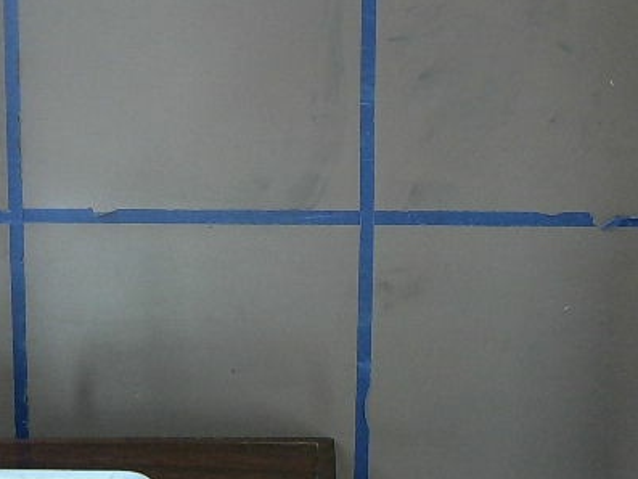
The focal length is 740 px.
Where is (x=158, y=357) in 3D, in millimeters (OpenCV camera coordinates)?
(-114, 84, 527)

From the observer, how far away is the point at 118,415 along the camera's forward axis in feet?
1.744

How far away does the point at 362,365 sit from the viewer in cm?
52.4

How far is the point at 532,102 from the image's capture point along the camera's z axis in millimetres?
506

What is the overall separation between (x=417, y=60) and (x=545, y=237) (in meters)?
0.150

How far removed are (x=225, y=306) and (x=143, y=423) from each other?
10.5 centimetres

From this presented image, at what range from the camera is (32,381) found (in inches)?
20.90

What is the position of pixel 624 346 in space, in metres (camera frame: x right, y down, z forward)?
(0.213, 0.075, 0.519)

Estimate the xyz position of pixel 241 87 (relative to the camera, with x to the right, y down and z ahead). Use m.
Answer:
(-0.053, -0.104, 0.509)

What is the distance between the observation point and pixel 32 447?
1.675 ft

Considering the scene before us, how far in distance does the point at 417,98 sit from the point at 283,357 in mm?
202

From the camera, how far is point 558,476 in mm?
528

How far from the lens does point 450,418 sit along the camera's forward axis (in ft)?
1.727

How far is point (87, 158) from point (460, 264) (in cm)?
26.9

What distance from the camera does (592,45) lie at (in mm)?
501

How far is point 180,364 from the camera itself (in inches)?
20.76

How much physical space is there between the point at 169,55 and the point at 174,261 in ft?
0.465

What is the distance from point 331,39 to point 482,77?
0.106 meters
